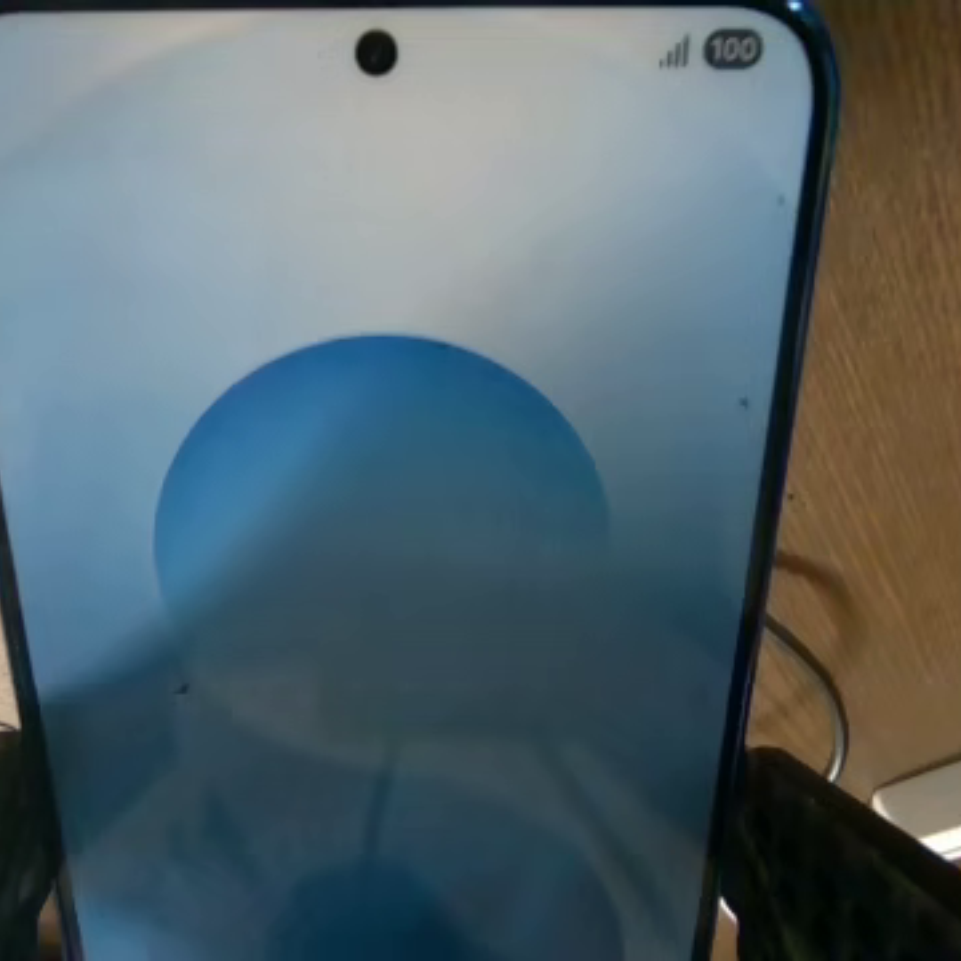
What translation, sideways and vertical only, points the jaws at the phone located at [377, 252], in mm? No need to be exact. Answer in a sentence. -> 1 millimeter to the left and 58 millimeters up should do it.
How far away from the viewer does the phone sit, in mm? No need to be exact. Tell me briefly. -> It's about 70 millimeters away.
